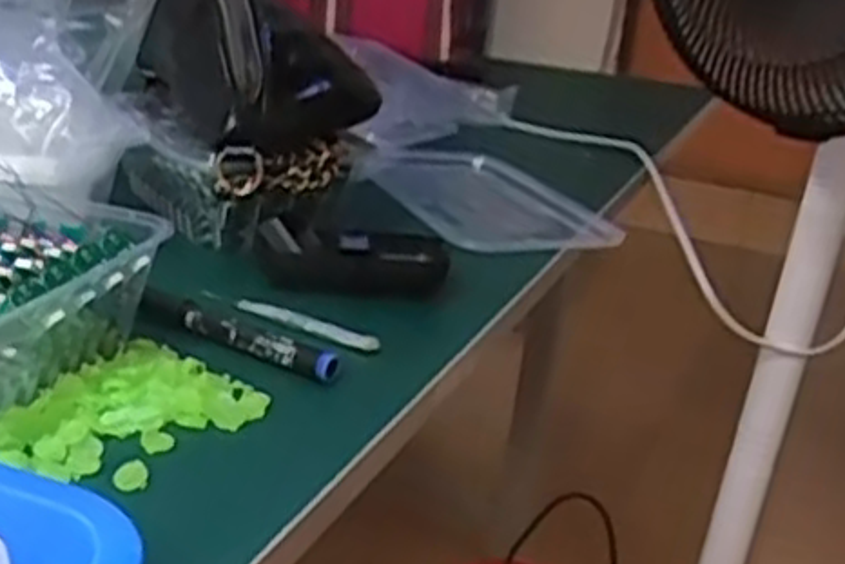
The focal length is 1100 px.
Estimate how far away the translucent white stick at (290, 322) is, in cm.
60.0
